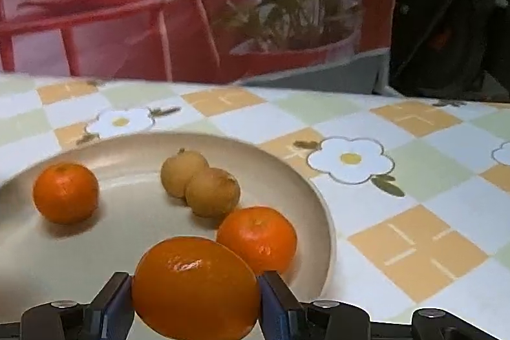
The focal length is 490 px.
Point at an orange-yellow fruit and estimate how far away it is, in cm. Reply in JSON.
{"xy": [64, 194], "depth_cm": 25.6}
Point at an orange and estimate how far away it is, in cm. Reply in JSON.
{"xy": [194, 293], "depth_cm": 12.5}
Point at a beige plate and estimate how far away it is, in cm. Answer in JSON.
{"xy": [4, 264], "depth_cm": 24.6}
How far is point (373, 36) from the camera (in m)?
1.130
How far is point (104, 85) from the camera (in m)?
0.450
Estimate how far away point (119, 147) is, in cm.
30.0
